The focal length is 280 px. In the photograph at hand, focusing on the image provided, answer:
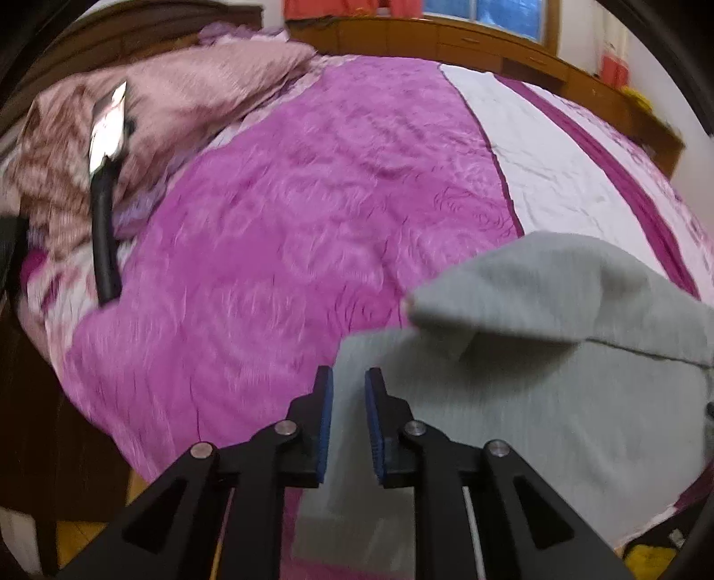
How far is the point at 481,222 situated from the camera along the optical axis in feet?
0.71

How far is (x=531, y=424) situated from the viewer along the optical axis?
4.57 inches

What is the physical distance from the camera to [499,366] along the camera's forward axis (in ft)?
0.45

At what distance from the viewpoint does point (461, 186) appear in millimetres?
250

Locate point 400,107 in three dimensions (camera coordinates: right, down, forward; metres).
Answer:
(0.101, -0.360, 0.397)

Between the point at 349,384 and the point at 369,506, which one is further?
the point at 349,384

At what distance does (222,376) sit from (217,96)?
0.44m

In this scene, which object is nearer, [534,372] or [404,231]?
[534,372]

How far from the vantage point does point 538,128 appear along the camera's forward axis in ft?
1.25

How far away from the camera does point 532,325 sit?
103 mm

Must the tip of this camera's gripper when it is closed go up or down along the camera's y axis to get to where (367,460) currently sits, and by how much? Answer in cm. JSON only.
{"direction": "down", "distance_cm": 3.9}

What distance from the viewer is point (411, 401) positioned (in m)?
0.13

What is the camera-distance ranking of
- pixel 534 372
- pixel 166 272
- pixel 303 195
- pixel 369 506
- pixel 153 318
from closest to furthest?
pixel 369 506 → pixel 534 372 → pixel 153 318 → pixel 166 272 → pixel 303 195

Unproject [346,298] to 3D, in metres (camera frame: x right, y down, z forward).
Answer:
(0.001, -0.004, 0.177)

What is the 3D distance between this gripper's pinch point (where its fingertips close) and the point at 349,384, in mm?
10

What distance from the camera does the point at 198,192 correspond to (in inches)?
9.99

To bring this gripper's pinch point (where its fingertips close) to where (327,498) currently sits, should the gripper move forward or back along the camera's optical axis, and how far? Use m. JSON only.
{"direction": "back", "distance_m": 0.027}

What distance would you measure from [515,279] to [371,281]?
0.10 metres

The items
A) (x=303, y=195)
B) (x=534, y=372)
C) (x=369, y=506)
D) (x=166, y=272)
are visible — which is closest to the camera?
(x=369, y=506)

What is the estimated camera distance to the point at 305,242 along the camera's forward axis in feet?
0.68

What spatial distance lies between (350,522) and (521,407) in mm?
109

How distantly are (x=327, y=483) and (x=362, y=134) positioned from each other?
395mm

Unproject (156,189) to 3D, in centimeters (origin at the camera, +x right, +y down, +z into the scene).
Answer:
(-23.9, -14.6, 26.4)

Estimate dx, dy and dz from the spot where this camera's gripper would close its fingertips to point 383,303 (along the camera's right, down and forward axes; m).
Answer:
(0.025, -0.036, 0.042)

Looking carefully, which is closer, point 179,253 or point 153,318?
point 153,318

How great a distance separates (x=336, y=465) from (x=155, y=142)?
15.55 inches

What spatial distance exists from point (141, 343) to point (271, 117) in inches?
17.93
